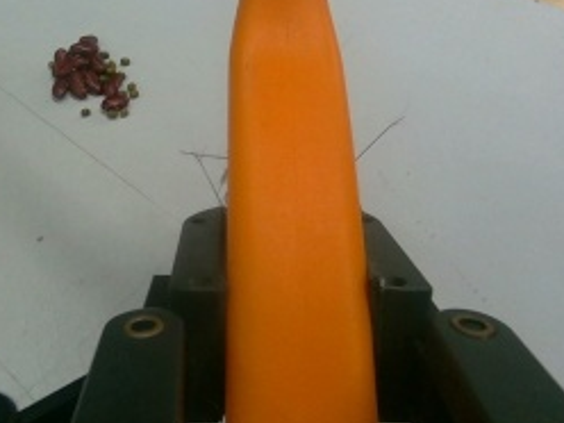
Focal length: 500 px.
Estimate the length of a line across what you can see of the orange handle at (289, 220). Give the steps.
Real size ~ 2.3 cm
Opposite edges: (228, 220), (360, 220)
Size in pixels = 360 - 228 = 132 px
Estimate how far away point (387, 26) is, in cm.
31.8
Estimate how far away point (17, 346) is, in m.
0.191
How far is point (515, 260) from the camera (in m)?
0.223
